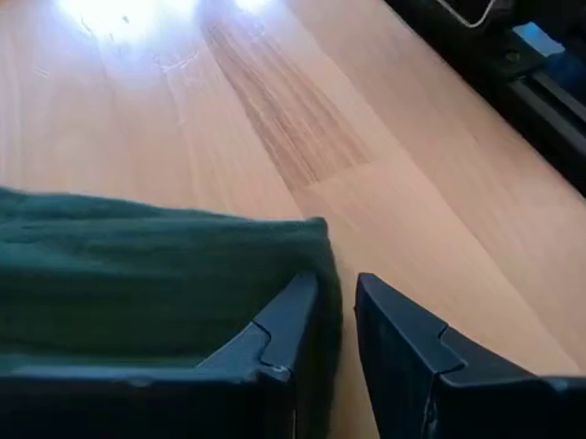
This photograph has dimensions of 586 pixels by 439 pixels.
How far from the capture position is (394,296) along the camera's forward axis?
3.42 inches

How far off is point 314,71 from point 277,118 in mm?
30

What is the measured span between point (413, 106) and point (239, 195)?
0.250ft

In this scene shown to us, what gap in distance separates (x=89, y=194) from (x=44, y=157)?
0.024m

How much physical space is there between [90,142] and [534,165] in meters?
0.160

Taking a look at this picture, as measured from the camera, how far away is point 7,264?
11.8cm

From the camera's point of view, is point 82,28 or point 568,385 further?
point 82,28

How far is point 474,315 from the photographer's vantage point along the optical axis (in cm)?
10.2

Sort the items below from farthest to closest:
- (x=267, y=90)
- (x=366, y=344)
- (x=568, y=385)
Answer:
1. (x=267, y=90)
2. (x=366, y=344)
3. (x=568, y=385)

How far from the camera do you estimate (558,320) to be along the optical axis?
0.102 meters

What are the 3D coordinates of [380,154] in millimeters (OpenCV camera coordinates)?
(31, -23, 142)

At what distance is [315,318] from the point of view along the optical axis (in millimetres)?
90

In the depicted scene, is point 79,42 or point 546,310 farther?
point 79,42

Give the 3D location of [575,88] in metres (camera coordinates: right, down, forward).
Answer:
(0.109, -0.051, 0.152)

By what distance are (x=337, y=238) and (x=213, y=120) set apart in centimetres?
6.7

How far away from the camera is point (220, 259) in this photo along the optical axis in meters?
0.123

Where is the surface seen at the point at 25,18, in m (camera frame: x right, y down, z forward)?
(-0.122, -0.091, 0.177)

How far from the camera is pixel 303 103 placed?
0.504ft

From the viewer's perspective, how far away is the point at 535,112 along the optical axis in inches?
5.78

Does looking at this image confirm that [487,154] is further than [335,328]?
Yes

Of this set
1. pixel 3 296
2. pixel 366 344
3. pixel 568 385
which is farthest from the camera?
pixel 3 296

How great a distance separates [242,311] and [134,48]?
125 millimetres

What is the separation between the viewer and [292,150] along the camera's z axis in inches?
5.66
